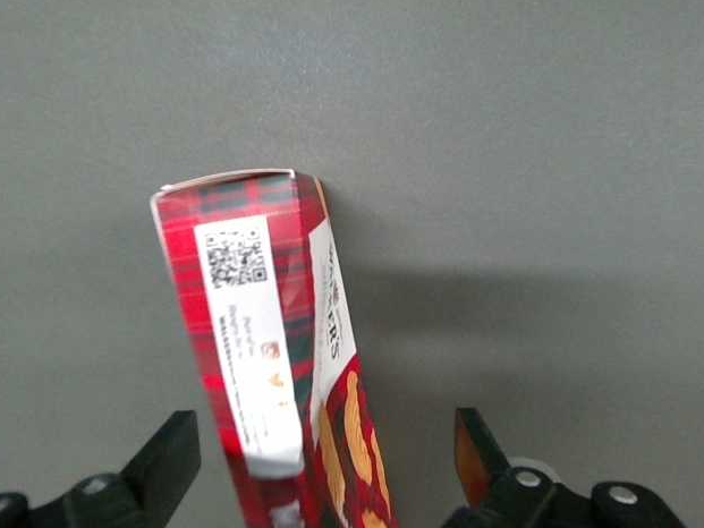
distance camera the red cookie box at pixel (273,367)
Answer in inches.
4.6 inches, roughly.

What's the depth of the point at (112,249) in this frame? Answer in inches.
Maybe 8.7 inches.

